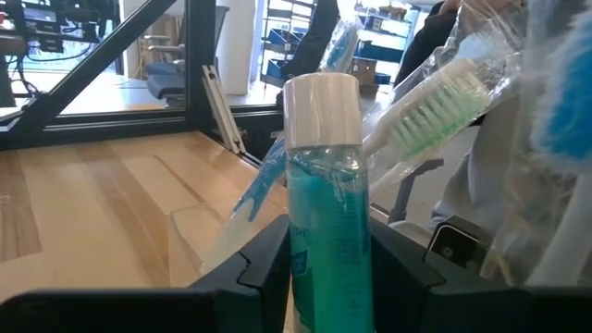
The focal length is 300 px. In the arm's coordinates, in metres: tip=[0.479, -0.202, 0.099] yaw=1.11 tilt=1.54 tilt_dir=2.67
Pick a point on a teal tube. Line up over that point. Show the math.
Teal tube: pixel (325, 185)
Spot straight below the gripper: (325, 221)
Gap right in the image: about -0.005 m
Gap up in the image: about -0.021 m, after correcting for the viewing angle (in raw pixels, the point is above the landing spot)
Image right, in the arm's axes = (cos(yaw), sin(yaw)) = (cos(1.11), sin(1.11)) = (0.445, 0.896)
Image up, in the arm's axes = (-sin(yaw), cos(yaw)) = (-0.896, 0.445)
Move = gap right * image right + gap up * image up = -0.005 * (0.445, 0.896) + (-0.021) * (-0.896, 0.445) = (0.017, -0.014) m
Target = tip + move = (0.479, -0.202) + (0.017, -0.014) = (0.496, -0.216) m
Distance to move = sqrt(0.017^2 + (-0.014)^2) = 0.022 m
Lined up before moving (within 0.02 m)? 0.022 >= 0.02, so no
